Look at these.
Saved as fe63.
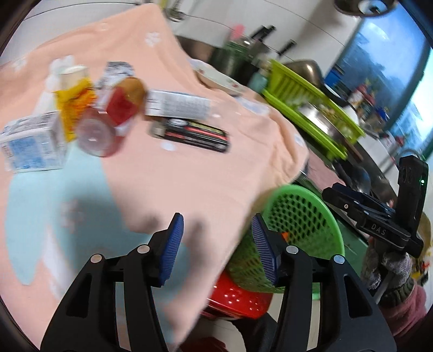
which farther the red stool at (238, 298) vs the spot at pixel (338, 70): the spot at pixel (338, 70)
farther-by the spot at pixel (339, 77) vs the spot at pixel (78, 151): 396 mm
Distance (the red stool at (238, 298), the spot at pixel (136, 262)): 460 mm
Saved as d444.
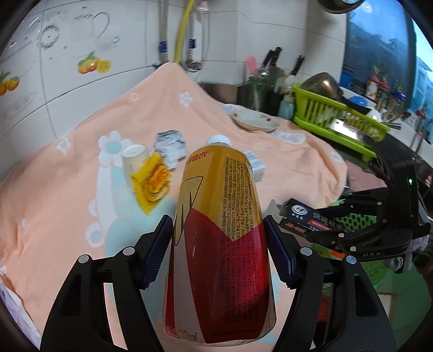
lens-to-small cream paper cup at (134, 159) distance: 277 mm
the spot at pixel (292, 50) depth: 603 mm
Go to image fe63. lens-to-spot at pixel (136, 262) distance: 64 mm
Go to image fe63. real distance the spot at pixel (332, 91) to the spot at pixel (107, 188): 944 mm
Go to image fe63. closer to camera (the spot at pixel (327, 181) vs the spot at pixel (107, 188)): the spot at pixel (107, 188)
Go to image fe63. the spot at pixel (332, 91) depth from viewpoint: 614 mm
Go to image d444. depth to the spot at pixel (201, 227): 89 mm
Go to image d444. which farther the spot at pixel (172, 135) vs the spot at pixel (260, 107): the spot at pixel (260, 107)
